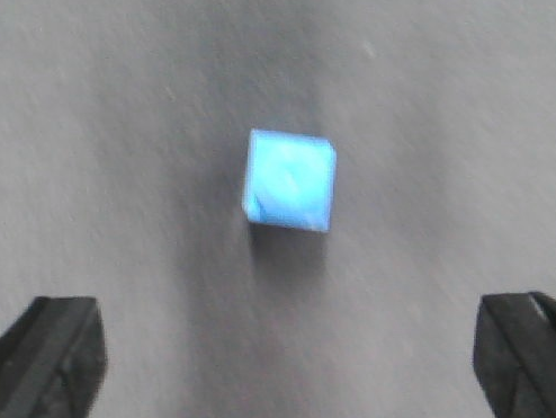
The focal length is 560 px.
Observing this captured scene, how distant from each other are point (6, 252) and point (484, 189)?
0.238 metres

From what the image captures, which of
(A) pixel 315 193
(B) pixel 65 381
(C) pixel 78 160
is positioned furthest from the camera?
(C) pixel 78 160

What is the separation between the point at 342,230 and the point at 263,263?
1.69 inches

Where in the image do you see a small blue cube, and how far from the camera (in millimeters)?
(287, 181), 249 millimeters

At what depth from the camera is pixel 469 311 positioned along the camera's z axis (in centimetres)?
27.1

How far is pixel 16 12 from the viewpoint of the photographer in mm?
279

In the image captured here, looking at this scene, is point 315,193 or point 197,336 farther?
point 197,336

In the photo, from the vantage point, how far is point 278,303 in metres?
0.280

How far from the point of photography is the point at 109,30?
0.901 feet

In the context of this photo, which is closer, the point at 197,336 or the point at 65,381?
the point at 65,381

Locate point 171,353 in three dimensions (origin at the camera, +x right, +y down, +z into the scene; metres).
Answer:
(-0.051, 0.069, 0.273)

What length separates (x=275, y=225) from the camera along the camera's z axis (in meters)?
0.271

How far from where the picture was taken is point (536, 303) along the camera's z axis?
0.346 ft

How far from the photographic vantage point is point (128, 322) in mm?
273

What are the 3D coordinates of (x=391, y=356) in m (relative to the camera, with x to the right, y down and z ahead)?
(0.055, 0.071, 0.273)

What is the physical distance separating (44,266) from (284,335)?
0.120m

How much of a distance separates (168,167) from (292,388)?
12.4cm

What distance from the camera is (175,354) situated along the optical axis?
0.273 meters
